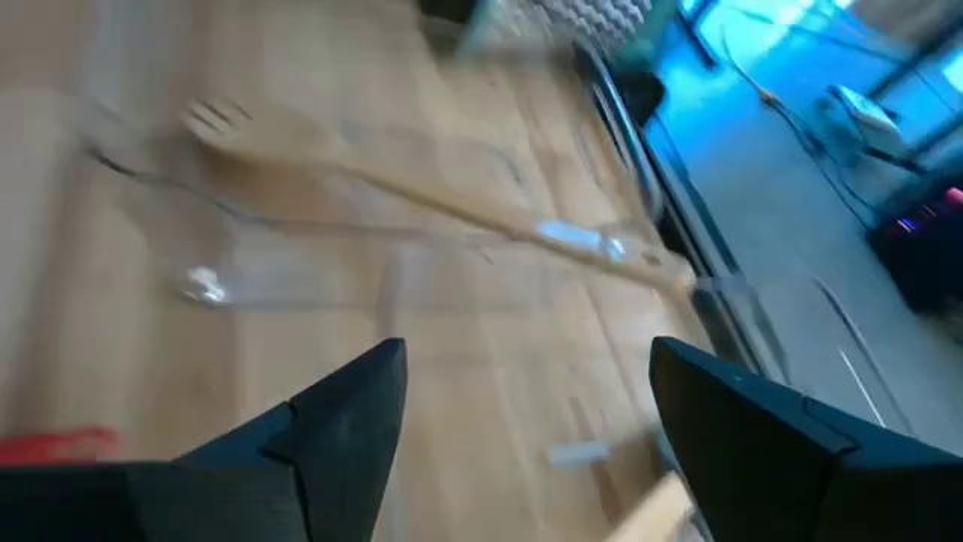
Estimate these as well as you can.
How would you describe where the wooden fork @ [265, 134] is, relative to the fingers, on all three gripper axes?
0.153 m to the left, 0.029 m up, 0.221 m forward
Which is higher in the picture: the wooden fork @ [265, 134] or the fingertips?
the wooden fork @ [265, 134]
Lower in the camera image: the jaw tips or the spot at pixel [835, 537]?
the spot at pixel [835, 537]
